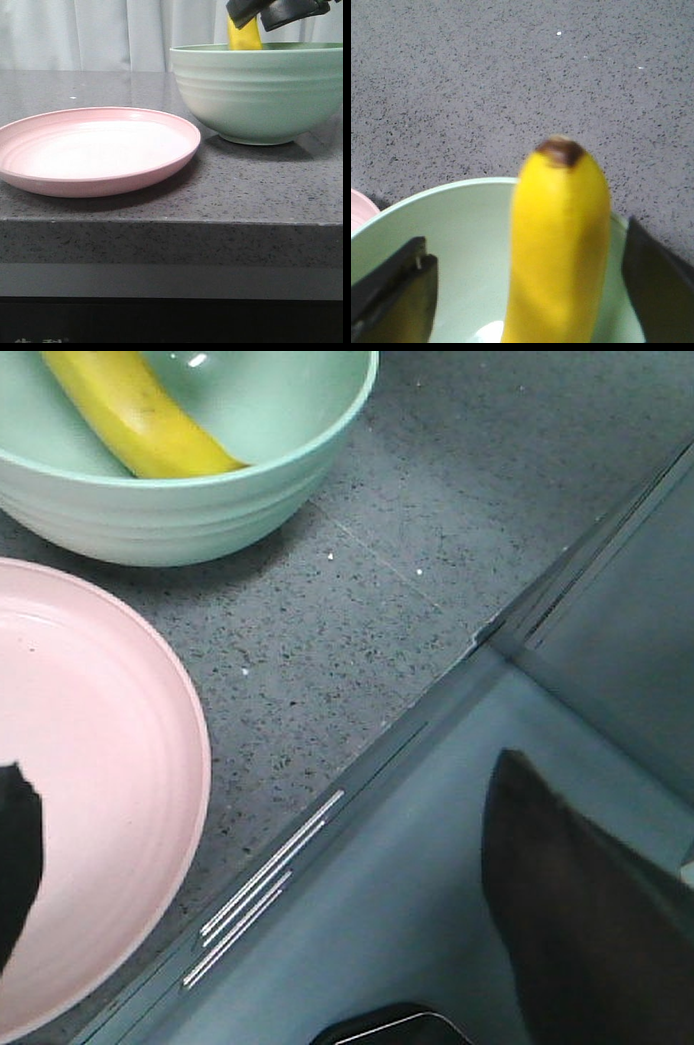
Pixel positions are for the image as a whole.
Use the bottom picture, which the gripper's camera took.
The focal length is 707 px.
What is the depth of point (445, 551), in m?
0.40
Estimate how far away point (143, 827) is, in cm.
27.9
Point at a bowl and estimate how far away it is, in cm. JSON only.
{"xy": [154, 503], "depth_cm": 25.6}
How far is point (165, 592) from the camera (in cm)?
35.0
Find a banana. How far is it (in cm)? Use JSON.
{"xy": [140, 421], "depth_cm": 33.3}
